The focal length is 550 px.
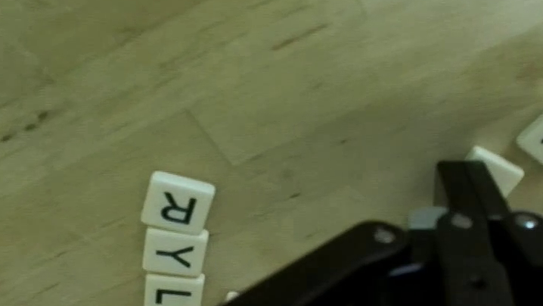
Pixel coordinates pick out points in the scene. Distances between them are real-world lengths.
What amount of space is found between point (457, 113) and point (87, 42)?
0.102 meters

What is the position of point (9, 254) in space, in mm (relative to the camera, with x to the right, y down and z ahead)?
(-82, 32, 194)

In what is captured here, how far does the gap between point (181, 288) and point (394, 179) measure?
3.22 inches

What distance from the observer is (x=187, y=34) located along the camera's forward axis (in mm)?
147

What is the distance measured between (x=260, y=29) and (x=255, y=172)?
0.152 ft

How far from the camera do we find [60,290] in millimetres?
204

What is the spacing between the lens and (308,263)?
0.111 metres

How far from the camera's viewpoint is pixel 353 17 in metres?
0.141

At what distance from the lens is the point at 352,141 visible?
0.536 feet

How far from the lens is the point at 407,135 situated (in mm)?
162

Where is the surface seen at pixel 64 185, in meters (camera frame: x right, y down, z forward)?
(-0.060, 0.010, 0.177)

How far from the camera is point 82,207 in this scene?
18.2cm

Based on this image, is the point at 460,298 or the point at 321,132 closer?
the point at 460,298

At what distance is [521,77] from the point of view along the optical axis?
148 mm

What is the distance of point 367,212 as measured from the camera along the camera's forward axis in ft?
0.587

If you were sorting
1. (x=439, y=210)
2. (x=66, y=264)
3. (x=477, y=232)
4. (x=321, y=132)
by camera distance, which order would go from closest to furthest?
(x=477, y=232)
(x=439, y=210)
(x=321, y=132)
(x=66, y=264)

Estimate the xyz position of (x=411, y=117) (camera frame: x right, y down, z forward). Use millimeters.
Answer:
(41, -10, 158)

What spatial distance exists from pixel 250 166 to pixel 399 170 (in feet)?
0.150

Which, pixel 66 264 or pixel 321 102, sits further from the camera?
pixel 66 264

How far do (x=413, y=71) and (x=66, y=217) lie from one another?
0.377 ft

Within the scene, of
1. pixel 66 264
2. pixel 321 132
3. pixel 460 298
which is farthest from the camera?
pixel 66 264

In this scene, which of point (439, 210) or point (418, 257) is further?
point (439, 210)

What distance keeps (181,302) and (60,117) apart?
0.076 m
